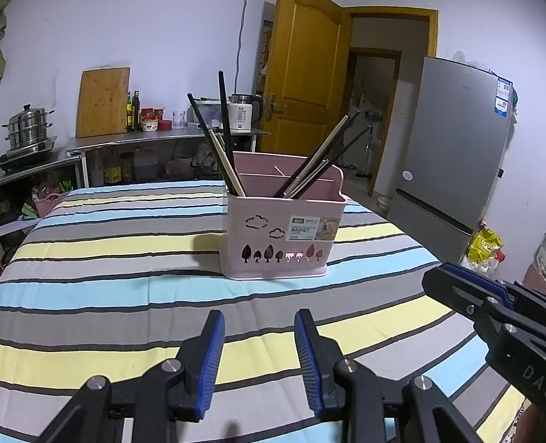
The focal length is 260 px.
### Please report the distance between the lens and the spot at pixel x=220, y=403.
16.4cm

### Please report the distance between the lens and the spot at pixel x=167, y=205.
47.0cm

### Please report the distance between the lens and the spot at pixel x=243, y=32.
155.5cm

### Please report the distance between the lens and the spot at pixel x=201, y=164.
168.9cm

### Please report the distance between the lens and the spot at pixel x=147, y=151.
144.0cm

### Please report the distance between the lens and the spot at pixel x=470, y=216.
94.3cm

